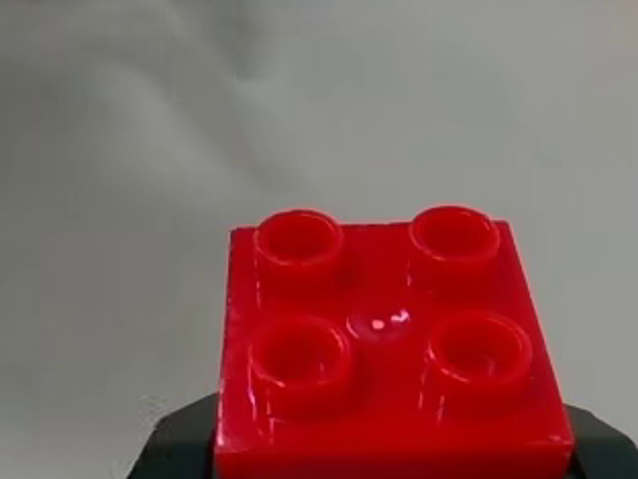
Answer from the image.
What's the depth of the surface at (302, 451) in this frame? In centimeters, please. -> 6.9
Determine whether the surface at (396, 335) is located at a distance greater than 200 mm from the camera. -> no
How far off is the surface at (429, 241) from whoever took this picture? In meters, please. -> 0.085
